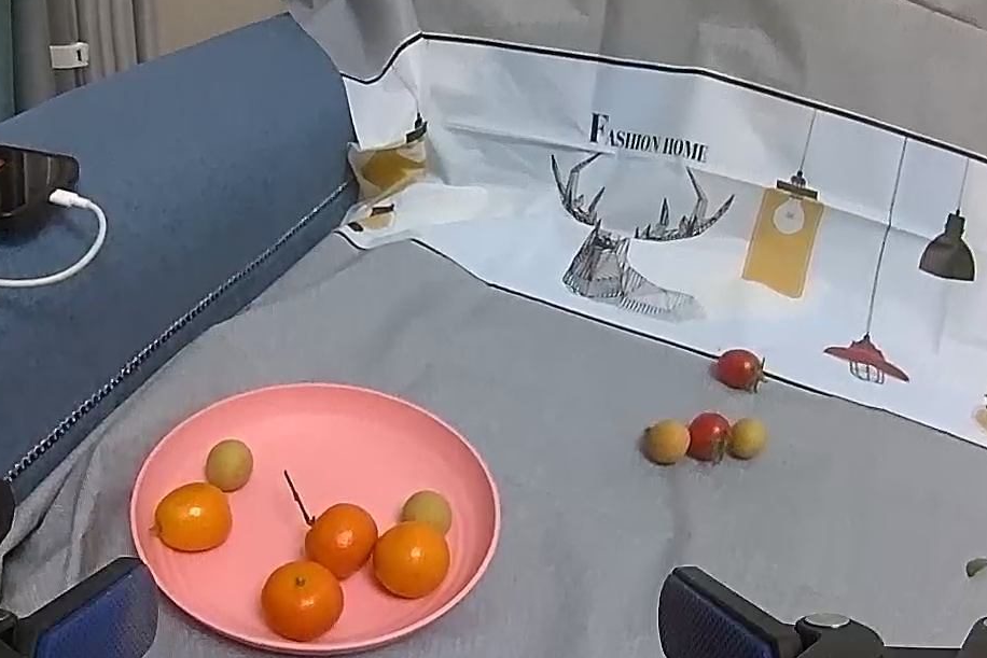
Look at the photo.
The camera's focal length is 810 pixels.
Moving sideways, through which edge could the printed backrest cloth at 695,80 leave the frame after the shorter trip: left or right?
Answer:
Right
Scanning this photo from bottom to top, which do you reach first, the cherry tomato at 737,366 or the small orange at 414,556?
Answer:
The small orange
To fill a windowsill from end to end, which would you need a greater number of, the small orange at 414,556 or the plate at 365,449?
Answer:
The small orange
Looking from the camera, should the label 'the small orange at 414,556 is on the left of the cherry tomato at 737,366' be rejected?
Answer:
No
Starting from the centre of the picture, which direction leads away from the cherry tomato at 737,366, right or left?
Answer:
Left
